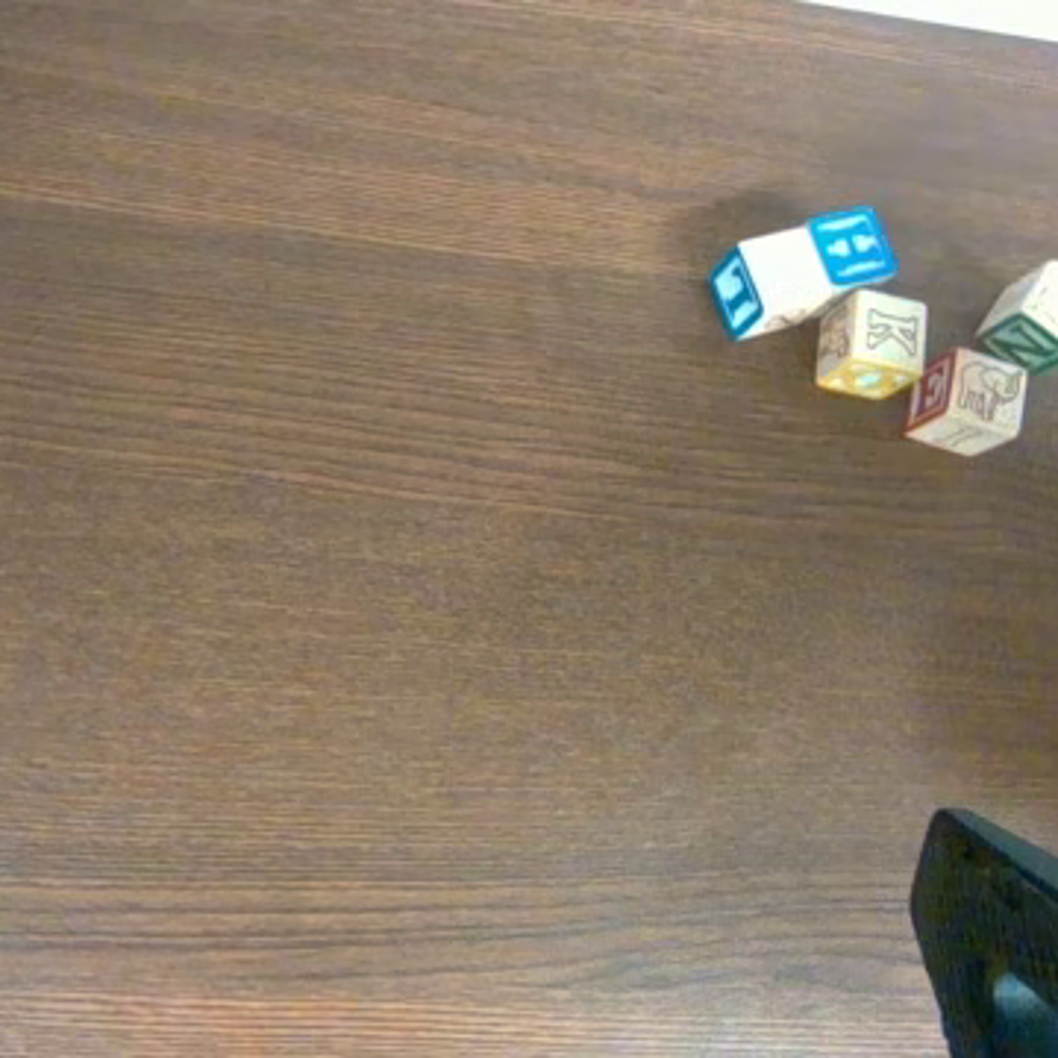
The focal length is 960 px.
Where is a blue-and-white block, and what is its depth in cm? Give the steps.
Position in the image: (789, 268)
Edges: (715, 301), (888, 243)
Size in the image = sqrt((888 - 715)^2 + (301 - 243)^2) = 182 px
Actual size: about 7.0 cm
Depth = focal length * actual size / size in the image = 960 * 7.0 / 182 = 36.9 cm
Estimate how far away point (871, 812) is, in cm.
35.9
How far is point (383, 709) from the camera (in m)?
0.34
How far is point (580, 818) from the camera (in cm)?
34.5
